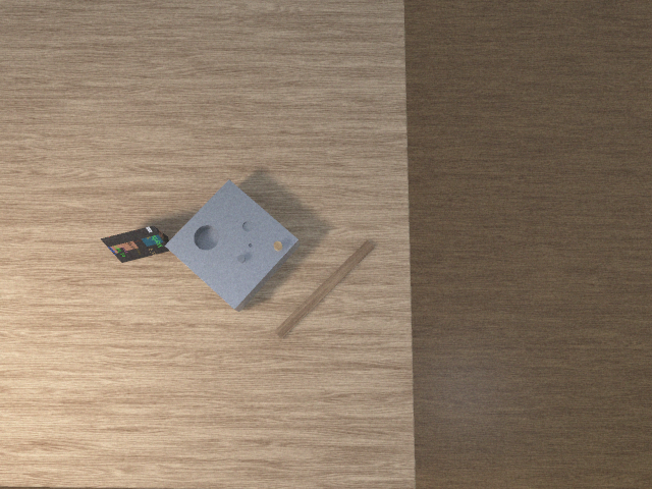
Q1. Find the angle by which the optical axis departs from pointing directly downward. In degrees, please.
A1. 12

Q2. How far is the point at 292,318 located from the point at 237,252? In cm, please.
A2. 15.2

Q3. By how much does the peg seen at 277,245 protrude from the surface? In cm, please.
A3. 1.4

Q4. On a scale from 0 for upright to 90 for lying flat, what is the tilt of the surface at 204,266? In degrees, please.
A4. 90

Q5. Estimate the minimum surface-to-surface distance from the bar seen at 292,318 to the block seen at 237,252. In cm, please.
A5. 7.0

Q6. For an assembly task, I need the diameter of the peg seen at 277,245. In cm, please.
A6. 1.4

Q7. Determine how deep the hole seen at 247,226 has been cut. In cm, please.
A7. 0.5

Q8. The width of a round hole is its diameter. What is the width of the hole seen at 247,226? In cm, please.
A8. 1.9

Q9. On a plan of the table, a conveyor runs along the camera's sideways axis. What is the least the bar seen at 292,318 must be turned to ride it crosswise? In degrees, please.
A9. 45

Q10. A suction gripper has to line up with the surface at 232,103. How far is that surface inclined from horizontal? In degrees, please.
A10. 0

